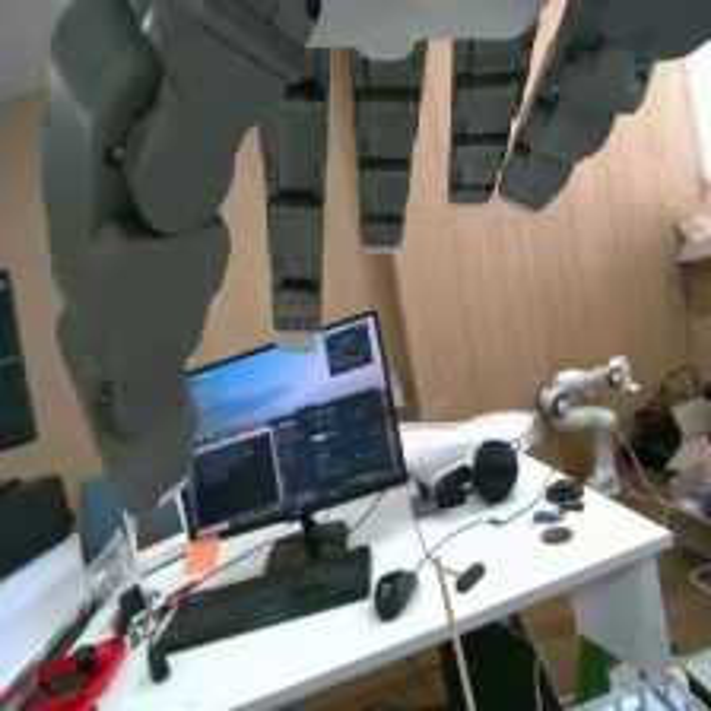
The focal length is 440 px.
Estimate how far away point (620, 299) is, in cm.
286.4
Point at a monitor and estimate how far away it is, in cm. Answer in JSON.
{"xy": [284, 436], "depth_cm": 104.8}
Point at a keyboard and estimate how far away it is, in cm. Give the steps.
Position in the image: (274, 598)
Edges: (165, 628), (370, 571)
Apparent size = √((370 − 165)² + (628 − 571)²) = 213 px
Actual size ≈ 43.3 cm
Distance from the camera = focal length × actual size / apparent size = 440 × 43.3 / 213 = 89.4 cm
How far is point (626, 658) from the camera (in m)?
0.743
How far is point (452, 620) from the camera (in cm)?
34.5
